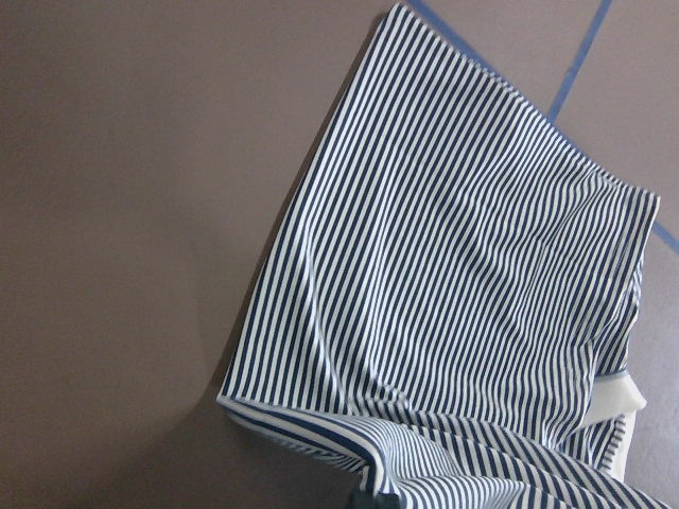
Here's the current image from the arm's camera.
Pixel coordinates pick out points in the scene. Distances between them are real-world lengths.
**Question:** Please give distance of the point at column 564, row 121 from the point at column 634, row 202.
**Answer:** around 9.6 cm

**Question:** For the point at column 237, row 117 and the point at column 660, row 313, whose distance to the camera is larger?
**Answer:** the point at column 660, row 313

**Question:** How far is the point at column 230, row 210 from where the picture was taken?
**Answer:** around 31.8 cm

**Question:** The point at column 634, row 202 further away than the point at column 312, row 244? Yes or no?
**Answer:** yes

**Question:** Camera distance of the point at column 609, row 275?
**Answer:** around 41.9 cm

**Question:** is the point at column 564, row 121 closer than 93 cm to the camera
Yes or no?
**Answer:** yes

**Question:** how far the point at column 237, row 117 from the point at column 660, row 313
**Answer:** around 41.6 cm

